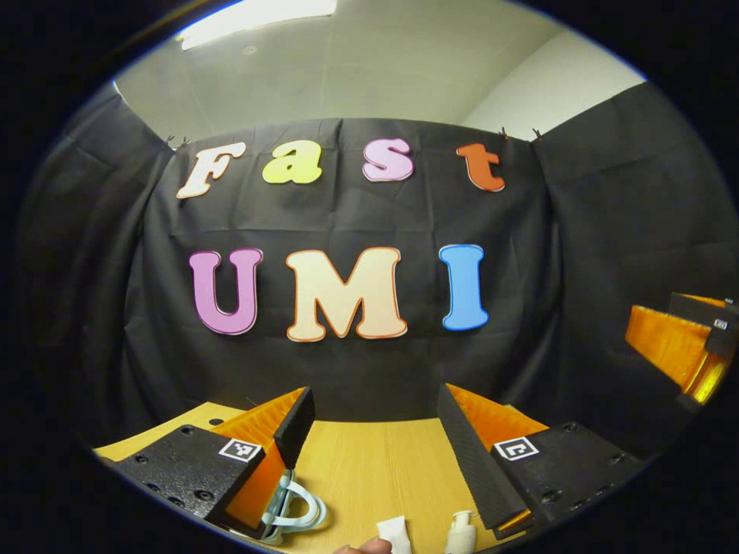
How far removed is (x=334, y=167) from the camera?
2.553 ft

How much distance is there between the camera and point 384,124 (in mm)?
844

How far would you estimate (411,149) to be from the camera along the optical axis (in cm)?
82.2

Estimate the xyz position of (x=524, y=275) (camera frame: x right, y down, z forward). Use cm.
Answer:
(56.3, -1.0, 77.2)

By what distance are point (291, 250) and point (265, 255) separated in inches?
3.36

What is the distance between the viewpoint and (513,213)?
2.661 feet

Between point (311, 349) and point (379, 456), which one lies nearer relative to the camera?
point (379, 456)

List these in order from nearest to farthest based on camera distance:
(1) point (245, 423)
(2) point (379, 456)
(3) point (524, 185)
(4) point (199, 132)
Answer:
(1) point (245, 423)
(2) point (379, 456)
(3) point (524, 185)
(4) point (199, 132)

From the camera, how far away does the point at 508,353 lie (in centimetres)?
71.2

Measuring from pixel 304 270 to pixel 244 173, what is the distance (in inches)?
19.52

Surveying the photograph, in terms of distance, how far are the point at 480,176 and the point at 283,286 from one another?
0.859 meters

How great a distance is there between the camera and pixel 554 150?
0.862 metres

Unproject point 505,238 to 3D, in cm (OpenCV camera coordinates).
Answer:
(49.0, -16.2, 78.9)

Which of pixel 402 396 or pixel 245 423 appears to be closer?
pixel 245 423

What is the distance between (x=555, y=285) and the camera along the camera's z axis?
2.460 feet

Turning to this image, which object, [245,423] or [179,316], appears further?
[179,316]

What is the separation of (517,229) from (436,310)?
498 mm

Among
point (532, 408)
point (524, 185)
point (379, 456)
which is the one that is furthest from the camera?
point (524, 185)

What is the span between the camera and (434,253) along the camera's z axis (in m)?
0.746

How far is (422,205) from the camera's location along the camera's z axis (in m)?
0.779

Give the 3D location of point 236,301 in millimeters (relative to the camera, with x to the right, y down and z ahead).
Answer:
(-414, 85, 687)

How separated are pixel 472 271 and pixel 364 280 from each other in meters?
0.349

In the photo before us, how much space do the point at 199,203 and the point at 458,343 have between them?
1.061 metres
